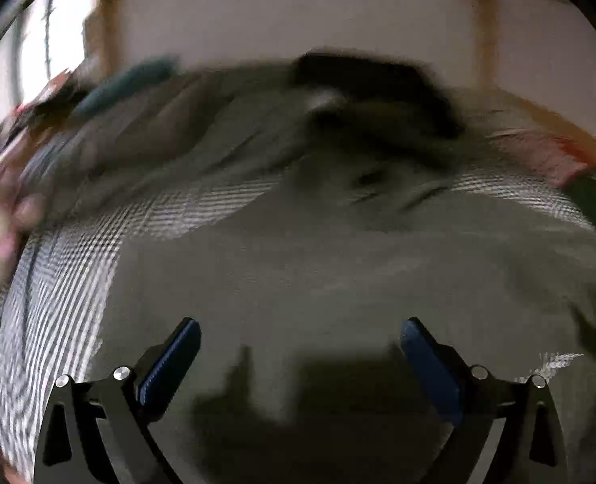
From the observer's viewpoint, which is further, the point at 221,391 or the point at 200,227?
the point at 200,227

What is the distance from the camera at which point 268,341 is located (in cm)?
14.5

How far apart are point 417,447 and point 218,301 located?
0.544 feet

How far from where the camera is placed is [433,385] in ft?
0.224

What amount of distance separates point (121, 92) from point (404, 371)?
94.6 centimetres

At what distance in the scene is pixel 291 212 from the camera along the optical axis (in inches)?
9.79

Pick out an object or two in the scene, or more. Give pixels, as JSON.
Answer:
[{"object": "checked bed", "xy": [64, 276]}]

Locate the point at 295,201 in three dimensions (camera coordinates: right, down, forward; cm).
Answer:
(-0.2, -4.4, 26.3)

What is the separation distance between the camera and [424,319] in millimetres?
153

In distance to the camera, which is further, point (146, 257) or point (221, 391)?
point (146, 257)

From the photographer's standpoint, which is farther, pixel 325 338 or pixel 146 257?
pixel 146 257

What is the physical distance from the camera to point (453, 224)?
232 mm

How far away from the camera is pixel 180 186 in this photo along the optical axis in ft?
1.082

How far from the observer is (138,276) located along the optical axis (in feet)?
0.612

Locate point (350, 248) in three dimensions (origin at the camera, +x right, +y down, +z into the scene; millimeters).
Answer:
(46, 5, 211)

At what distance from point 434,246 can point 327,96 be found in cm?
36.8

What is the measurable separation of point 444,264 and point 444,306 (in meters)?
0.048

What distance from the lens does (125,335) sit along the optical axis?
0.455 feet
